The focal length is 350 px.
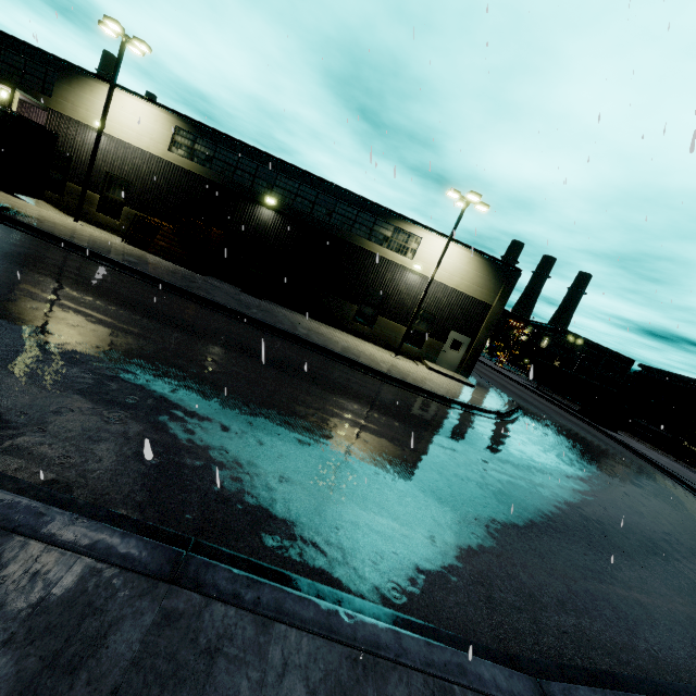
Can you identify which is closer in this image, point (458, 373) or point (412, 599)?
point (412, 599)

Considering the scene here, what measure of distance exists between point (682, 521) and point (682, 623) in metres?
9.55

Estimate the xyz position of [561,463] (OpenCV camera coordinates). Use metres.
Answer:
(8.48, 4.59, 13.80)

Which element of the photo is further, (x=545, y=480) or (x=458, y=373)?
(x=458, y=373)

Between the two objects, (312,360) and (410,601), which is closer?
(410,601)

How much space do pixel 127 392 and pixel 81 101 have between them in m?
23.8

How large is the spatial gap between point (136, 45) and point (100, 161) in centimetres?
652

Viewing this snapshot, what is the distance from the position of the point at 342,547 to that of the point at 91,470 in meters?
3.11

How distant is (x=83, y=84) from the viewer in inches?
784

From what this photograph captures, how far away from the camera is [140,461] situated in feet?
14.4

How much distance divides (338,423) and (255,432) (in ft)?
8.12

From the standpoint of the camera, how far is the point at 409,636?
331 centimetres

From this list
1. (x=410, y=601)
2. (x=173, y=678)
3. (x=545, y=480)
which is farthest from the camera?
(x=545, y=480)

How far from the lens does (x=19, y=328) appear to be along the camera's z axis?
246 inches

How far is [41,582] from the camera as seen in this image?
2.50 metres

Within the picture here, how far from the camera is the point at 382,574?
4312 millimetres

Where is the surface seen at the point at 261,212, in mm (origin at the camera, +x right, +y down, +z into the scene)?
(-5299, -8298, 21328)

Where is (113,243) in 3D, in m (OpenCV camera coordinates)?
(-11.63, -5.21, 17.27)

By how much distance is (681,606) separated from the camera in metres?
6.84

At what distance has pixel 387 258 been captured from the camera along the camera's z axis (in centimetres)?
2191

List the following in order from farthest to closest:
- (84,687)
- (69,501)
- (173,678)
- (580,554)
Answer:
(580,554) > (69,501) > (173,678) > (84,687)

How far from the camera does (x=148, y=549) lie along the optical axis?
3.03 meters

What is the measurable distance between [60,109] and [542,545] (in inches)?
1187
